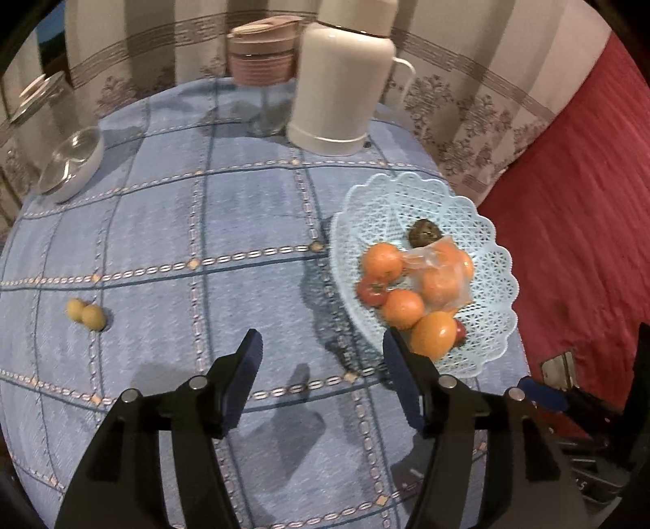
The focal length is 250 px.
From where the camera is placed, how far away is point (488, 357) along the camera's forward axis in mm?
183

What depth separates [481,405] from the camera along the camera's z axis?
0.207 ft

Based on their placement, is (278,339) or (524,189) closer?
(278,339)

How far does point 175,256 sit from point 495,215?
1.094 m

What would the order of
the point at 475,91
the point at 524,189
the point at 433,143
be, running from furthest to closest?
the point at 524,189, the point at 433,143, the point at 475,91

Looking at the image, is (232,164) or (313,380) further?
(232,164)

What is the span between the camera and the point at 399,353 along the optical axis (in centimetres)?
9.7

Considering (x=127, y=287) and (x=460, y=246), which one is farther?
(x=460, y=246)

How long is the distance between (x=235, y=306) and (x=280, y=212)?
0.365 ft

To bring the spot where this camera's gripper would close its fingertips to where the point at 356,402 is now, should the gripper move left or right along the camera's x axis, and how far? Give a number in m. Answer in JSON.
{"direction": "right", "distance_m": 0.029}

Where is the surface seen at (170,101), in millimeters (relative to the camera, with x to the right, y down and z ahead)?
(-258, -282, 295)

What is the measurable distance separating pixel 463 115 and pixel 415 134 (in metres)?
0.193

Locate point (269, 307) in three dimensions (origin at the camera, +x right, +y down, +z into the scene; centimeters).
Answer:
(-4.8, 3.4, 21.8)

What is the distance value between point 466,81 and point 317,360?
717 mm

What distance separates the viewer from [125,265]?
204 millimetres

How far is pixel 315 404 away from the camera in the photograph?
0.187 meters

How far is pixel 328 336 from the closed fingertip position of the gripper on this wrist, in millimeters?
89

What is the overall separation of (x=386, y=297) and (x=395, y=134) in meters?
0.325

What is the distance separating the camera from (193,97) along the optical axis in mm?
307

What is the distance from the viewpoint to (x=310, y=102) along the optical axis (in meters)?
0.264

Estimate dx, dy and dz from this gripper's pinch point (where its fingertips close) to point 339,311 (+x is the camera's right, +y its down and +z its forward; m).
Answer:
(0.016, 0.005, 0.098)

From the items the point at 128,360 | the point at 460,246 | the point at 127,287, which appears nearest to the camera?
the point at 128,360

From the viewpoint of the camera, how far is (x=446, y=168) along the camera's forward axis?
675 millimetres

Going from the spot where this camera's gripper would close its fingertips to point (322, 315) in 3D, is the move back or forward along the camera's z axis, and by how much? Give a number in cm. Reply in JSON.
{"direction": "forward", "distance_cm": 9.3}

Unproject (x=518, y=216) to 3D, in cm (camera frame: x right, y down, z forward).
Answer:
(77.0, -20.4, 74.7)

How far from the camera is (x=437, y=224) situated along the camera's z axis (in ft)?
0.916

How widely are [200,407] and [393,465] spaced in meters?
0.196
